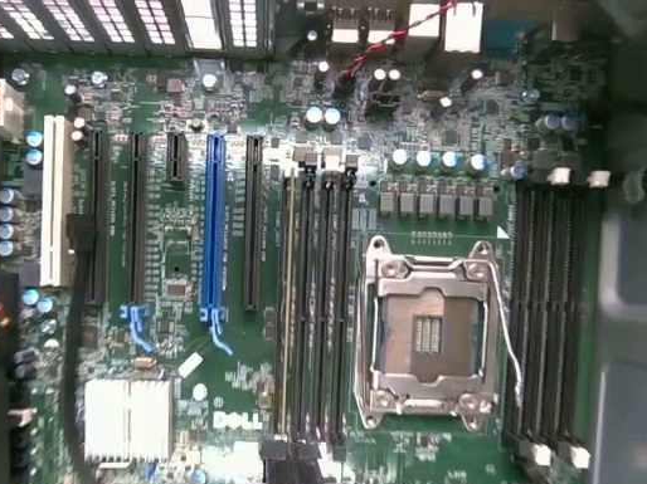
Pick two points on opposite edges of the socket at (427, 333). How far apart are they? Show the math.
True span ≈ 8.4 cm
Edge pixels: (424, 415), (431, 257)
Span in the image = √((431 - 424)² + (415 - 257)²) = 158 px
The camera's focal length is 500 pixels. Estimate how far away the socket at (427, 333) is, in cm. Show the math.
Depth = focal length · true span / span in the image = 500 · 8.4 / 158 = 26.6 cm
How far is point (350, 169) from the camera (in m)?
0.246
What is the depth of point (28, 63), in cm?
26.1
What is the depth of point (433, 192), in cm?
26.3
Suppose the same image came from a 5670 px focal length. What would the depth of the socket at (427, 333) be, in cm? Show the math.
Depth = focal length · true span / span in the image = 5670 · 8.4 / 158 = 301.4 cm
